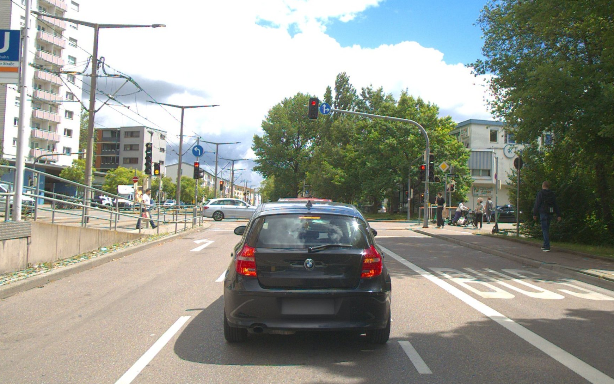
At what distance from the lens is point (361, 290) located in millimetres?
5387

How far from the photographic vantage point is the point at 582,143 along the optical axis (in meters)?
19.6

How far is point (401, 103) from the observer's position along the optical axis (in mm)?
59020

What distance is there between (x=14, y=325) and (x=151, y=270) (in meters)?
4.90

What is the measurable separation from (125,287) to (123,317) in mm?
2432

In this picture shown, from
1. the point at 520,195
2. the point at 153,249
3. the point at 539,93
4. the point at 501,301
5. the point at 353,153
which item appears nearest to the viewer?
the point at 501,301

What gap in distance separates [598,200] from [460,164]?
37.2m

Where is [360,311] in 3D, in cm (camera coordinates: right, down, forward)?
(49, 104, 519)

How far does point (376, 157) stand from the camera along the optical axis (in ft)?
189

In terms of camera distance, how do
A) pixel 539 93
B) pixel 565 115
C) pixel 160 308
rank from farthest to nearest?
pixel 565 115
pixel 539 93
pixel 160 308

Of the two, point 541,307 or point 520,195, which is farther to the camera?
point 520,195

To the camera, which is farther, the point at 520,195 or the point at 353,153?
the point at 353,153

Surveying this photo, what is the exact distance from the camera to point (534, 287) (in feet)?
32.5

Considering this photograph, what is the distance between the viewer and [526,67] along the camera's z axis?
636 inches

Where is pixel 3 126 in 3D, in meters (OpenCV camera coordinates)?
(-41.95, -8.57, 79.48)

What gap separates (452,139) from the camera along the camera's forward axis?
61.1 meters

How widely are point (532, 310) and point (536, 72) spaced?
7856 millimetres

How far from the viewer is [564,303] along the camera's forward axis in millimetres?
8460

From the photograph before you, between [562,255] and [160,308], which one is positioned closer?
[160,308]

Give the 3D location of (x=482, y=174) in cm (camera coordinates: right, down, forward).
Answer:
(1923, -187, 6204)

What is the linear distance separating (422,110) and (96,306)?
2188 inches

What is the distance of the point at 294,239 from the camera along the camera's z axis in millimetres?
5858

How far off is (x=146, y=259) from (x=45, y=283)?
13.7 feet
